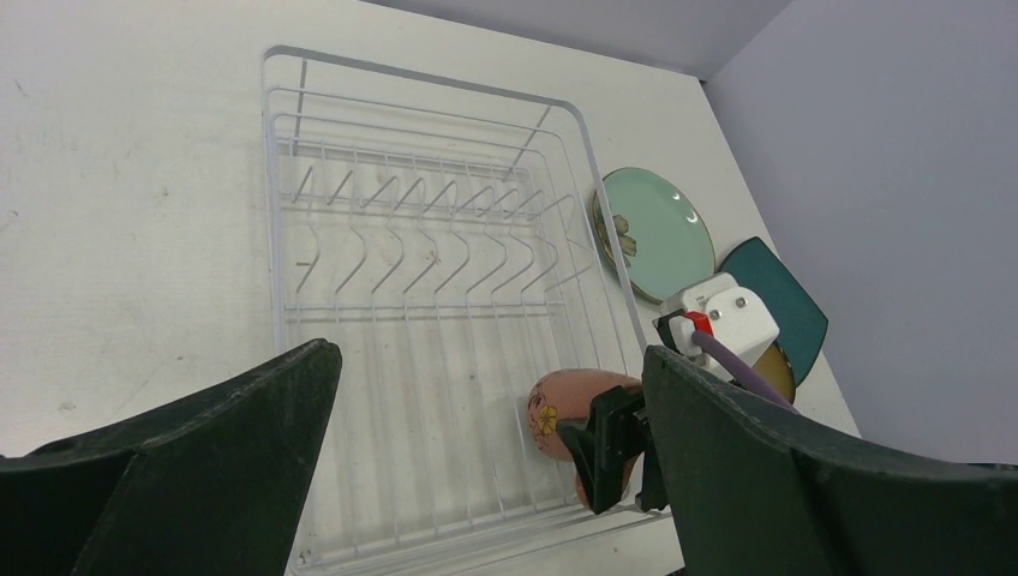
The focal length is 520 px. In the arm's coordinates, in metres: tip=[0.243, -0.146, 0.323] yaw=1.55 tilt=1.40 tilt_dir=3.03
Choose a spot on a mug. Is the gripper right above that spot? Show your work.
Mug: at (562, 407)
Where the gripper would land: (314, 485)
Gap right in the image ≈ 0.164 m
Gap up in the image ≈ 0.059 m
Image right, in the arm's axes = (cos(yaw), sin(yaw)) = (cos(1.55), sin(1.55)) = (0.021, 1.000)
Image up, in the arm's axes = (-sin(yaw), cos(yaw)) = (-1.000, 0.021)
Move = gap right × image right + gap up × image up = 0.164 × (0.021, 1.000) + 0.059 × (-1.000, 0.021) = (-0.056, 0.165) m
Goal = tip + move = (0.243, -0.146) + (-0.056, 0.165) = (0.187, 0.019) m
Length of the move = √((-0.056)² + 0.165²) = 0.174 m
Lined up (within 0.02 m)? 0.174 ≥ 0.02, so no
